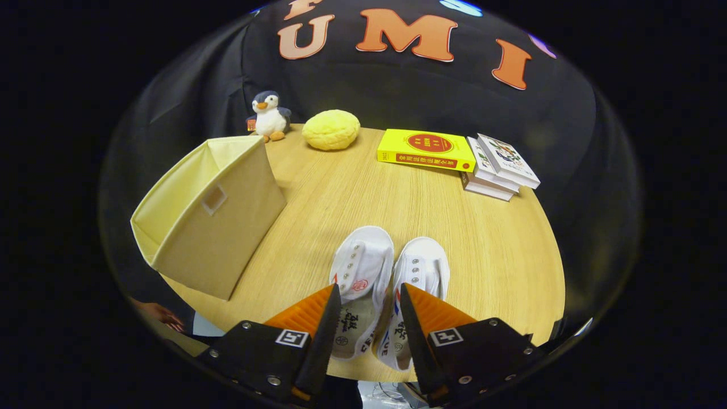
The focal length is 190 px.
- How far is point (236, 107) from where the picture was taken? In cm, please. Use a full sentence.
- Along the camera's viewing axis, point (236, 107) is 65.6 cm out.
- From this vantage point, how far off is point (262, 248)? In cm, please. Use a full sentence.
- The distance between the lens and point (262, 248) is 28.8 cm.
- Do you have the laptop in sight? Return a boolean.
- False
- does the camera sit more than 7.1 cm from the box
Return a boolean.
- True
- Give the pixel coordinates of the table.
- (499, 239)
